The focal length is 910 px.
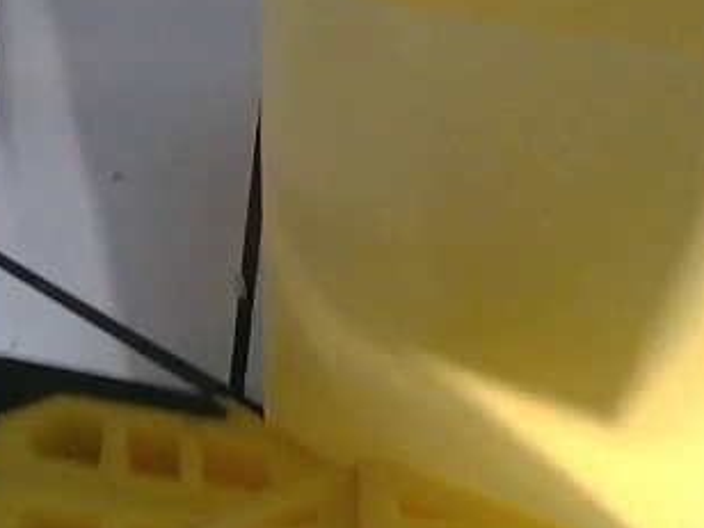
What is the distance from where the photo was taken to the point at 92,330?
0.192 meters

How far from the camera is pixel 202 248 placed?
163 mm

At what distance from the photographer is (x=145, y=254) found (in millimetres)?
175

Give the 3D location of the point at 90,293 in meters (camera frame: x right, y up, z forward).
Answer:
(-0.055, -0.006, 0.190)

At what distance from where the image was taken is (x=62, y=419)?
0.129m

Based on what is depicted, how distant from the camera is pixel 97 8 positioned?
17.8 cm

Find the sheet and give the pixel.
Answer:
[657,264]

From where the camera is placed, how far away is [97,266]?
0.188 meters

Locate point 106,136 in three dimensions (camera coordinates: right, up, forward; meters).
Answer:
(-0.050, 0.026, 0.180)

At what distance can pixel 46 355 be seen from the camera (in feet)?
0.677

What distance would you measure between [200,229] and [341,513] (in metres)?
0.092

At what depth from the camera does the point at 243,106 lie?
151 millimetres

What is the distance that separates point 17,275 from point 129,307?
0.046m
